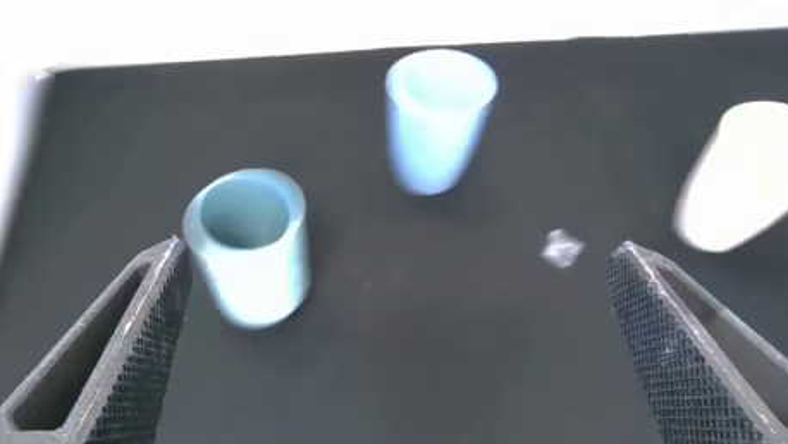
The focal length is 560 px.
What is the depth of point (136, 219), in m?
0.492
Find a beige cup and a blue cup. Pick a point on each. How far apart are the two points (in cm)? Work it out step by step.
Beige cup: at (759, 174), depth: about 39.3 cm
Blue cup: at (436, 119), depth: about 41.2 cm
Gap across the image: about 23.3 cm
Depth gap = 41.2 - 39.3 = 1.9 cm
Straight-line distance = sqrt(gap across the image^2 + depth gap^2) = sqrt(23.3^2 + 1.9^2) = 23.4 cm
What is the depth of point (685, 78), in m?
0.576
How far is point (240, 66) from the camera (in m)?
0.605
